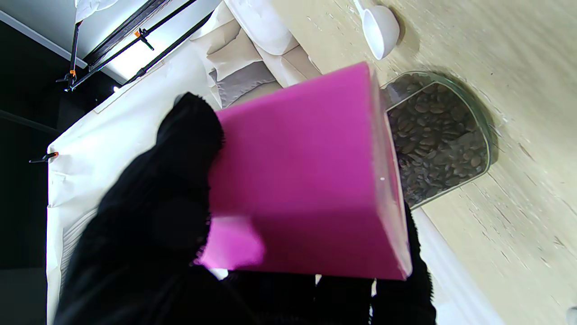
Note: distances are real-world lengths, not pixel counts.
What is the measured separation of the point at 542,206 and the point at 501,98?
3.77 inches

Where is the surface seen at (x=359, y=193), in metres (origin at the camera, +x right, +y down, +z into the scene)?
(0.022, 0.007, 0.066)

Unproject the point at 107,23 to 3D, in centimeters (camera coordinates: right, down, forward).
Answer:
(-163.7, -136.2, 231.4)

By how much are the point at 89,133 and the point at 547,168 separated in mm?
1369

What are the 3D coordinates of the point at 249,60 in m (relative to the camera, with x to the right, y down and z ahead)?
(-0.106, -0.384, 0.889)

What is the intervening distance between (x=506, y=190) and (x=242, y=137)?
25.0 centimetres

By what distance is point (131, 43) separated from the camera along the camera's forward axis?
1.261 m

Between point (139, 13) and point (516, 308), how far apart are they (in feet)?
9.730

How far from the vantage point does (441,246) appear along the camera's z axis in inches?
19.34

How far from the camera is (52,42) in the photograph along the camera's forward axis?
2.486 meters

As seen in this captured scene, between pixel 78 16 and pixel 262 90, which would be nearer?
pixel 262 90

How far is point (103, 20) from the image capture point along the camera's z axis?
2277mm

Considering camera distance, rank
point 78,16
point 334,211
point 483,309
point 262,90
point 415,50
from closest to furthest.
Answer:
point 334,211, point 415,50, point 483,309, point 262,90, point 78,16

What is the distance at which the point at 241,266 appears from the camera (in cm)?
10.2

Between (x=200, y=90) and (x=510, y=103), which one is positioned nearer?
(x=510, y=103)

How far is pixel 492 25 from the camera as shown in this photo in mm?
143

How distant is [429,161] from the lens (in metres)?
0.192

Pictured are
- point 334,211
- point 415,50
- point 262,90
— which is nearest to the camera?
point 334,211

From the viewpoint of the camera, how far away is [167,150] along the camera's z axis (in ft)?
0.219

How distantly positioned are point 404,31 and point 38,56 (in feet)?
11.969

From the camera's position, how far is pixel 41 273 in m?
1.702

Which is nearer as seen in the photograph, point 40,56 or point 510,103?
point 510,103

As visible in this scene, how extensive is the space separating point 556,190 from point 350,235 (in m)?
0.193
